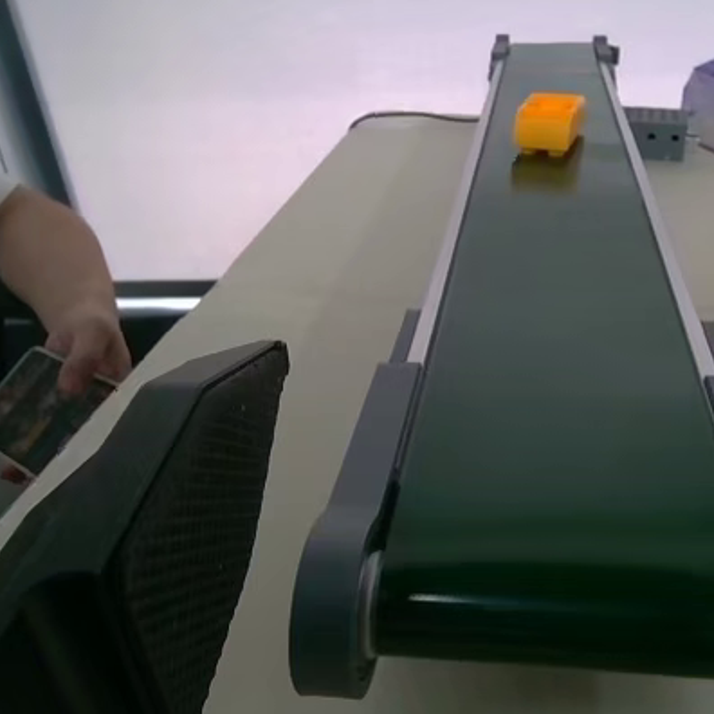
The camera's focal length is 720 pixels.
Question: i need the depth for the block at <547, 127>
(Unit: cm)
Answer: 39.2 cm

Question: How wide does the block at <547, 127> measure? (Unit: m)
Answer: 0.036 m

